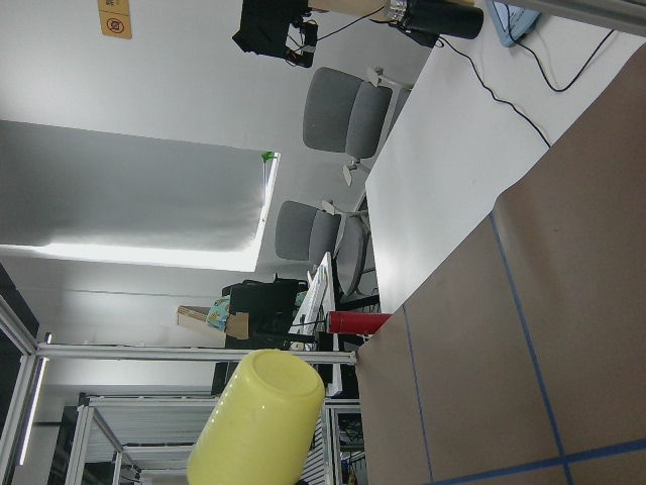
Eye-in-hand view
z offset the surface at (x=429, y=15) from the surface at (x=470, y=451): 23.5 centimeters.
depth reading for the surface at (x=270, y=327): 229.3 centimeters.
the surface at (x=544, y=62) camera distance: 86.6 centimeters.
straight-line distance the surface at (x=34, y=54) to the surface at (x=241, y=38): 207.1 centimeters.
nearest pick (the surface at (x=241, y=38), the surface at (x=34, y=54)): The surface at (x=241, y=38).
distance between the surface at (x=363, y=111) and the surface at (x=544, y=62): 159.0 centimeters.
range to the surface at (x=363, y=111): 240.7 centimeters.
